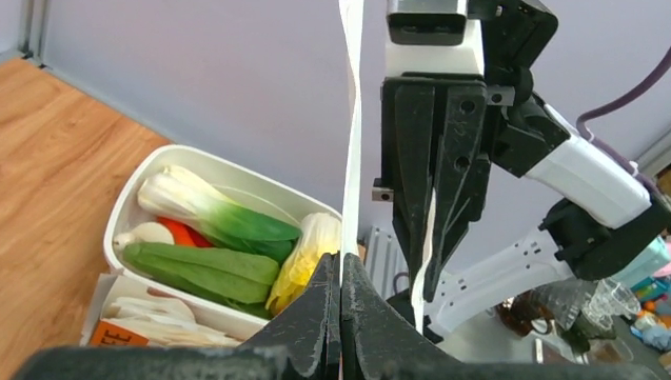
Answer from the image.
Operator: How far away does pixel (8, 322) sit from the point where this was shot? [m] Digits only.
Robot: 0.499
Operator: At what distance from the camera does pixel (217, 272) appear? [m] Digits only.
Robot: 0.588
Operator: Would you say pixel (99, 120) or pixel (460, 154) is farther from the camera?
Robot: pixel (99, 120)
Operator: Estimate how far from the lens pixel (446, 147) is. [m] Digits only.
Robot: 0.267
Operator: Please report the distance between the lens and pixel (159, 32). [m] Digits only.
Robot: 0.803
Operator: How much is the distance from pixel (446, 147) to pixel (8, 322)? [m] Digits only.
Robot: 0.514
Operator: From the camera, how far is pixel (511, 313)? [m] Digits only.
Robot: 0.959
